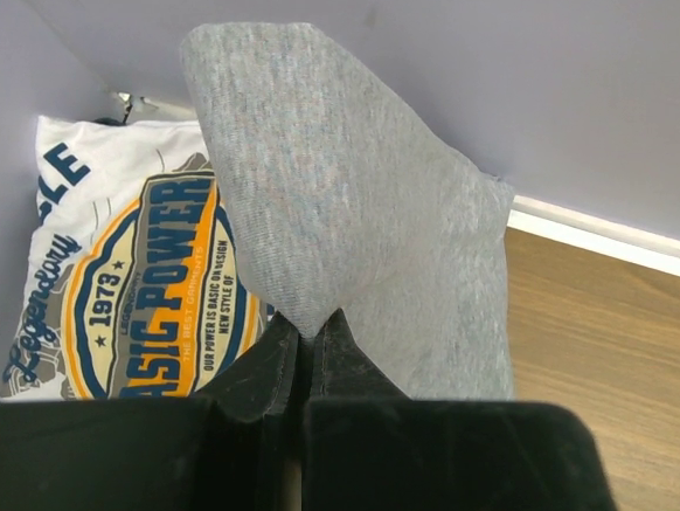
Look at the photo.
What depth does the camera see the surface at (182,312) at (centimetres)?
The surface at (182,312) appears at a camera distance of 28.2cm.
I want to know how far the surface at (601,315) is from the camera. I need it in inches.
The surface at (601,315) sits 11.7in from the camera.
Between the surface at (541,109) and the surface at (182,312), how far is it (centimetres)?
A string stretched from the surface at (182,312) to the surface at (541,109) would measure 22.9cm.
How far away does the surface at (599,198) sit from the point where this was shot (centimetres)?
The camera sees the surface at (599,198) at a depth of 27.7cm.
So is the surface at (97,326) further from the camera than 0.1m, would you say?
yes
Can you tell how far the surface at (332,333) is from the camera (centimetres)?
Relative to the camera, the surface at (332,333) sits at a depth of 11.1cm.
